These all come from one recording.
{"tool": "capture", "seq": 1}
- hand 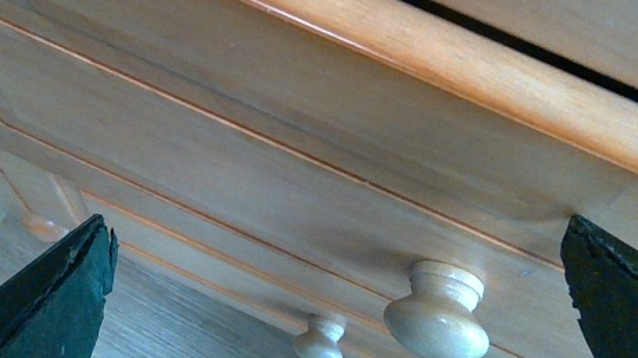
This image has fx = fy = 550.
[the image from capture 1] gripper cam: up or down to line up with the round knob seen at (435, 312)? Down
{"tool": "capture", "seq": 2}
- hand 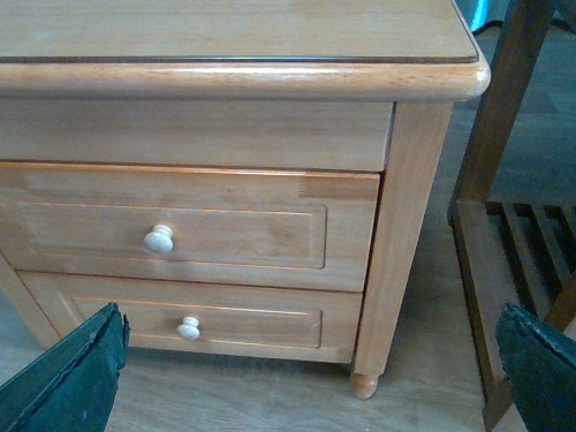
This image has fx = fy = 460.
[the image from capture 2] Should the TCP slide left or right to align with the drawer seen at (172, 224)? Left
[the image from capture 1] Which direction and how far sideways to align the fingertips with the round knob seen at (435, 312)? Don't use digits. Right by three centimetres
